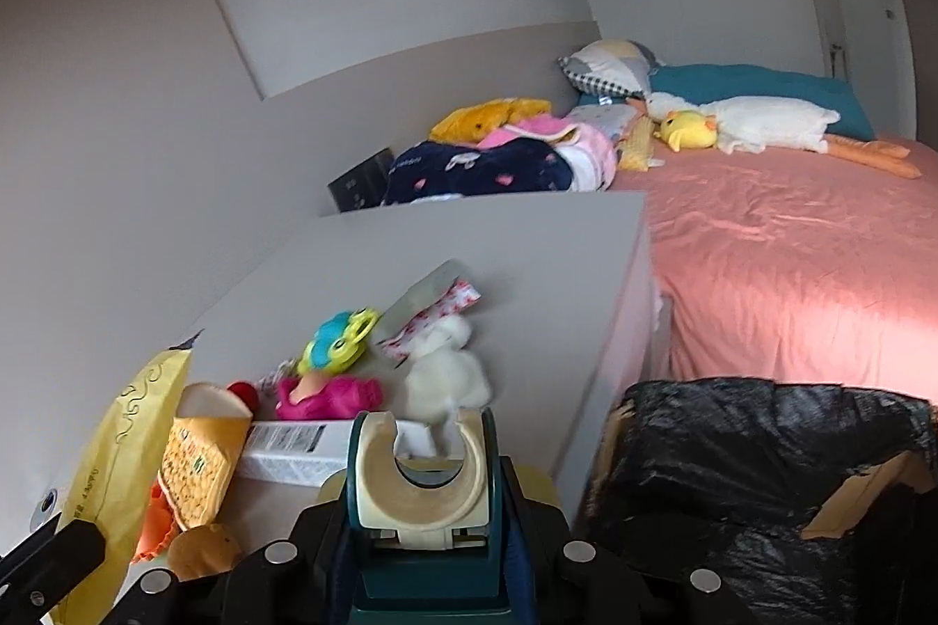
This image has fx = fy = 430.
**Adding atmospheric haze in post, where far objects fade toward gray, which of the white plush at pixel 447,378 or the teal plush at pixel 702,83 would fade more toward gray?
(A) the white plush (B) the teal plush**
B

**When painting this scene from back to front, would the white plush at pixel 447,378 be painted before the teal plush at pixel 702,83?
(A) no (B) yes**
A

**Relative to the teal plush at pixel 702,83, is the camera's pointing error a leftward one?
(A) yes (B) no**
A

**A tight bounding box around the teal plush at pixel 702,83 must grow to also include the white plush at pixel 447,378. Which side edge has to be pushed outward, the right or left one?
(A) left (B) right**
A

